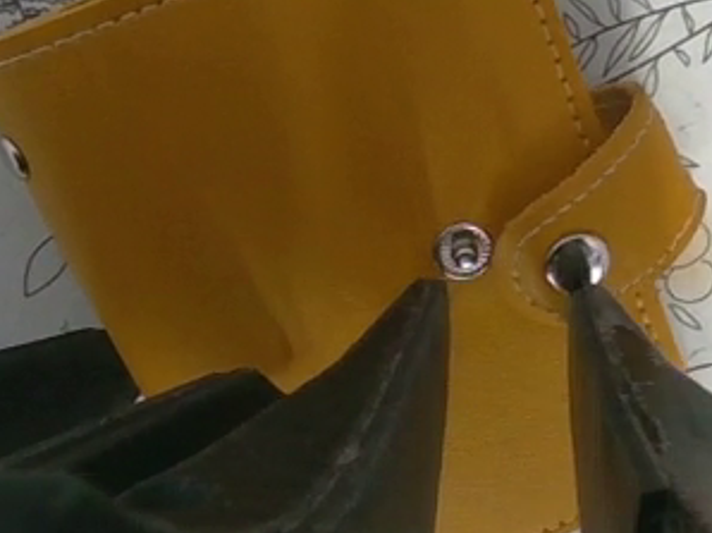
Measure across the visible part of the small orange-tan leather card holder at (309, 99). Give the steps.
Actual size: about 8.5 cm
Edges: (129, 365), (635, 88)
Size in the image = sqrt((635 - 129)^2 + (365 - 88)^2) = 577 px
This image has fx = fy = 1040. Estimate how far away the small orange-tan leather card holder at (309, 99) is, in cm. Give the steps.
Depth = focal length * actual size / size in the image = 1040 * 8.5 / 577 = 15.3 cm
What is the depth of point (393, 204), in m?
0.146
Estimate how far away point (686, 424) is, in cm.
9.2
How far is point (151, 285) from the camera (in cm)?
14.4
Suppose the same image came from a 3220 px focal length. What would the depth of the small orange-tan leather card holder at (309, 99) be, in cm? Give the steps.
Depth = focal length * actual size / size in the image = 3220 * 8.5 / 577 = 47.4 cm
